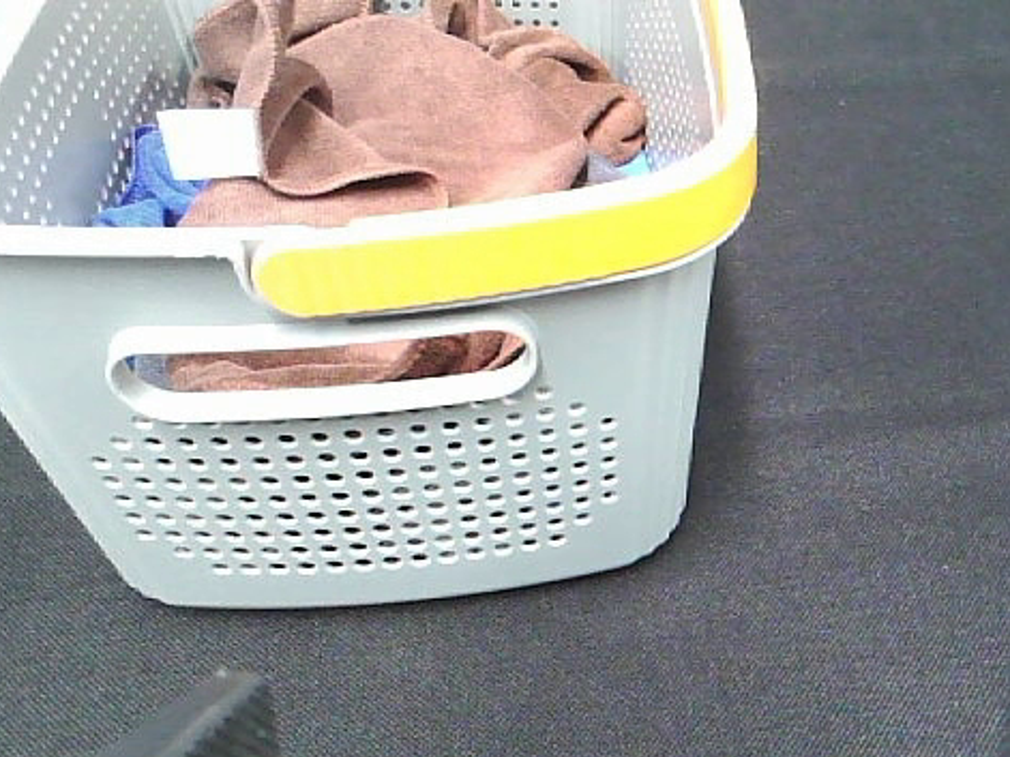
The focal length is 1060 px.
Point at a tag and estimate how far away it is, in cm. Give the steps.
Position in the image: (209, 140)
Edge pixels: (208, 107), (212, 178)
Apparent span = sqrt((212 - 208)^2 + (178 - 107)^2) = 71 px
Actual span: about 2.7 cm
Depth = focal length * actual span / apparent span = 1060 * 2.7 / 71 = 40.3 cm
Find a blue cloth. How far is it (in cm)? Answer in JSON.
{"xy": [157, 198], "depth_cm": 46.6}
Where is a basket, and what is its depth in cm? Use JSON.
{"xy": [539, 470], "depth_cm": 36.0}
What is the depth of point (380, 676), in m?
0.398
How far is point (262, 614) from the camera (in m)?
0.415
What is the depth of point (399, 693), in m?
0.393
